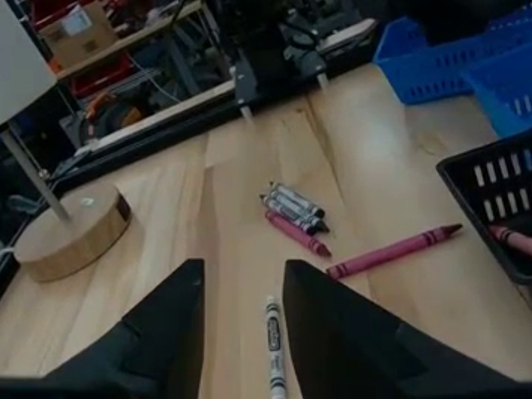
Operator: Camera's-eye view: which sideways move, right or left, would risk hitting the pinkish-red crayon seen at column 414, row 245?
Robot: Right
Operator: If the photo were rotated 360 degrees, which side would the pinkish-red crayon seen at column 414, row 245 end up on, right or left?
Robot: Right
